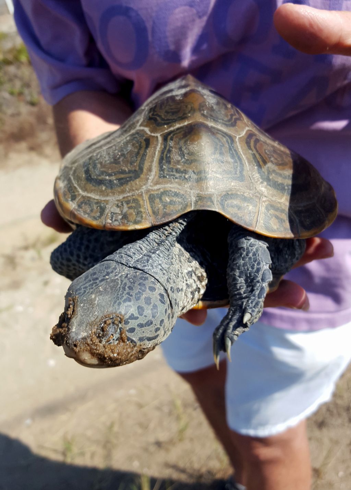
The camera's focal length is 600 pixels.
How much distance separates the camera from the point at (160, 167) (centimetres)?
28.0
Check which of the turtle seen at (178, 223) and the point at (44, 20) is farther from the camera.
point at (44, 20)
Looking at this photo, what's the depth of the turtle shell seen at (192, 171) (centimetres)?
27.7
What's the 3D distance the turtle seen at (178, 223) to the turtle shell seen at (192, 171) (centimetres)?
2.6
